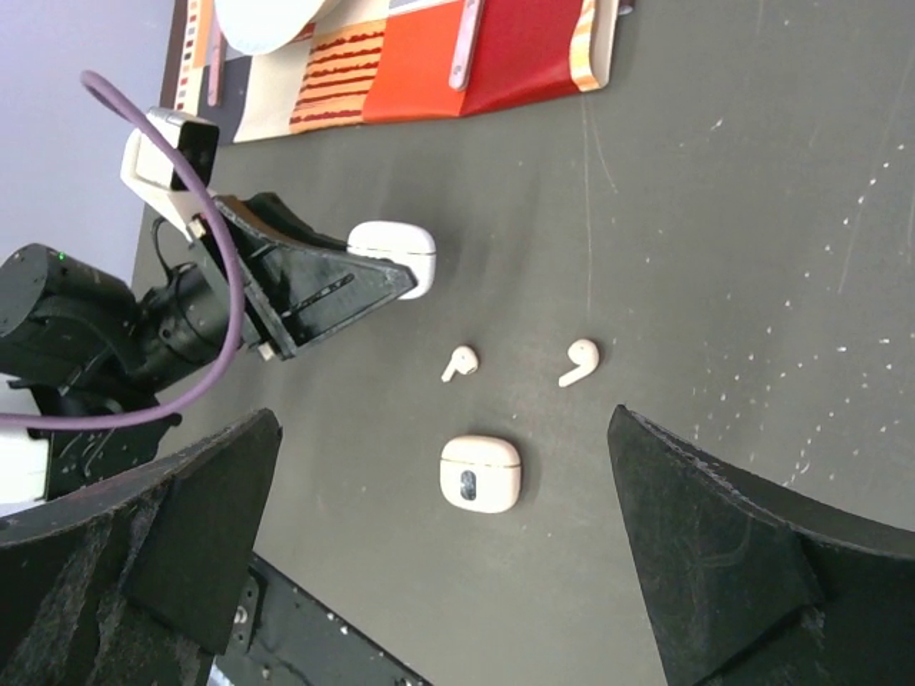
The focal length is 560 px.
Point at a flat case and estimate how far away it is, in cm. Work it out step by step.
Pixel: (479, 472)
Edges: (439, 475), (521, 475)
Size in pixels = 521 - 439 = 82 px
Actual size ≈ 5.3 cm
Distance = focal length · actual size / size in pixels = 560 · 5.3 / 82 = 36.2 cm
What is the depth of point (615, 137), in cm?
32.3
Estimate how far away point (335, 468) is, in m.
0.441
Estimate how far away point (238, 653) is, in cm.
48.3
